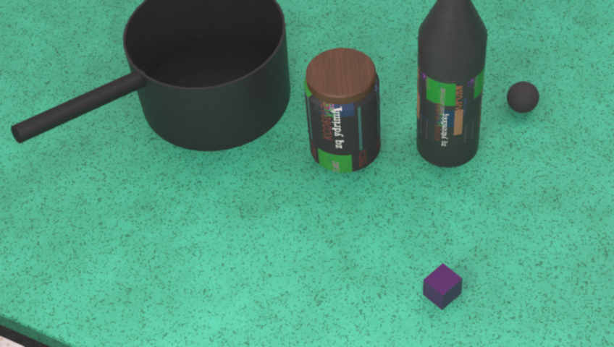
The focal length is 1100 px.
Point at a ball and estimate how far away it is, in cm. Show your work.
Pixel: (523, 97)
Edge pixels: (511, 86), (533, 108)
Apparent size = sqrt((533 - 511)^2 + (108 - 86)^2) = 31 px
Physical size: about 3.8 cm
Distance = focal length * physical size / apparent size = 1100 * 3.8 / 31 = 134.8 cm
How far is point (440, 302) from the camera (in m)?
1.198
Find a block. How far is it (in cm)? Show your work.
Pixel: (442, 286)
Edge pixels: (429, 299), (455, 273)
Apparent size = sqrt((455 - 429)^2 + (299 - 273)^2) = 37 px
Physical size: about 4.1 cm
Distance = focal length * physical size / apparent size = 1100 * 4.1 / 37 = 121.9 cm
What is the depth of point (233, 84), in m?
1.291
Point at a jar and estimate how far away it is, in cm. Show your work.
Pixel: (342, 110)
Edge pixels: (340, 47), (344, 172)
Apparent size = sqrt((344 - 340)^2 + (172 - 47)^2) = 125 px
Physical size: about 15.2 cm
Distance = focal length * physical size / apparent size = 1100 * 15.2 / 125 = 133.8 cm
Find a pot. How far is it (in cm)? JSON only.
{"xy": [195, 60], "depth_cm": 147.5}
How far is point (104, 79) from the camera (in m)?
1.469
